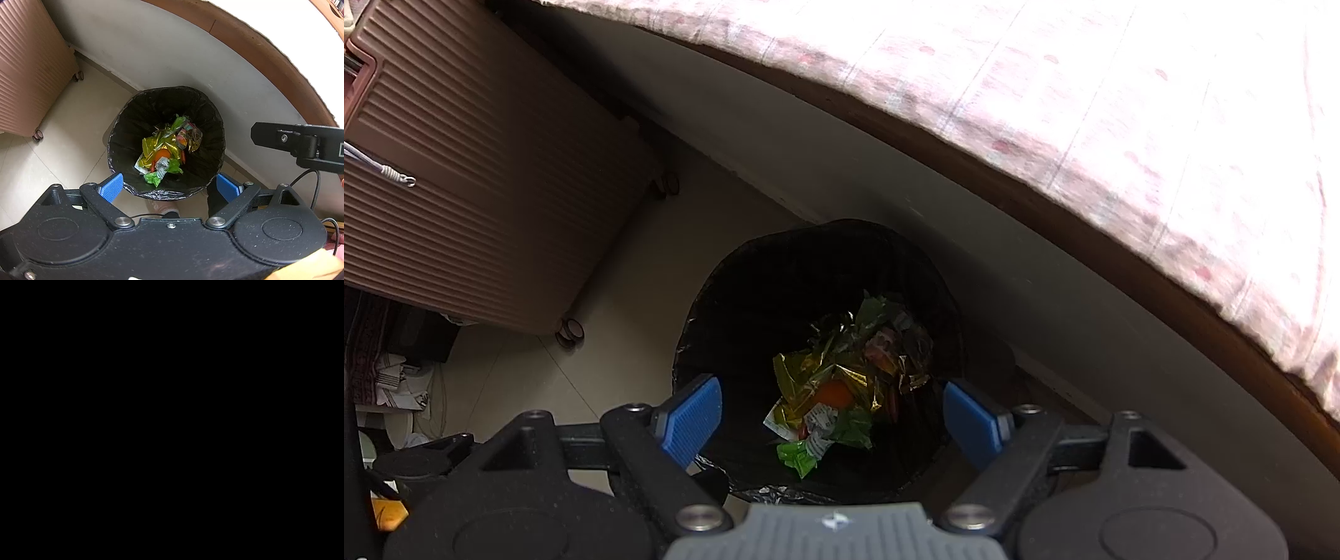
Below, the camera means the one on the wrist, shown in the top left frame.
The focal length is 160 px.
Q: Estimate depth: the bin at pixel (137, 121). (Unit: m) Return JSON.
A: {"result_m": 0.436}
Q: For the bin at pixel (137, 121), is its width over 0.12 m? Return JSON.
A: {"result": true}
